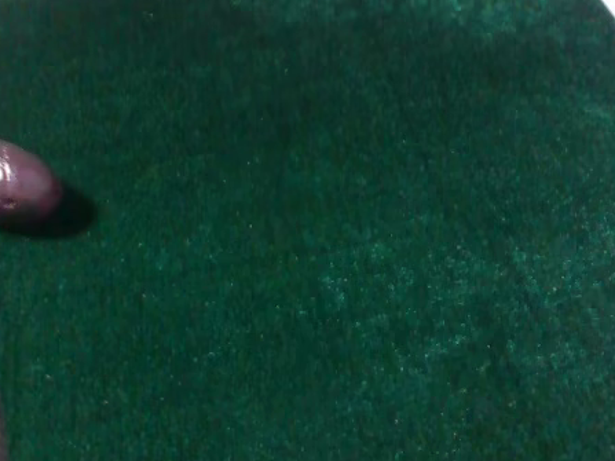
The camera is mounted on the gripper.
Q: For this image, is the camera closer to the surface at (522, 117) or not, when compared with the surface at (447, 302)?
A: No.
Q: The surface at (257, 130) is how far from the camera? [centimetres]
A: It's about 53.7 cm away.
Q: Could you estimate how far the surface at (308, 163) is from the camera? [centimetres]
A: Estimated at 51.7 cm.
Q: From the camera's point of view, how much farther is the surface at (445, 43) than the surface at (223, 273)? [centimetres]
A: By about 12.6 cm.
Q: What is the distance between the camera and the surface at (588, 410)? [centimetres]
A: Roughly 41.3 cm from the viewpoint.
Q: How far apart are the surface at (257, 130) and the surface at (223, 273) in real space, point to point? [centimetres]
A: 11.5 cm
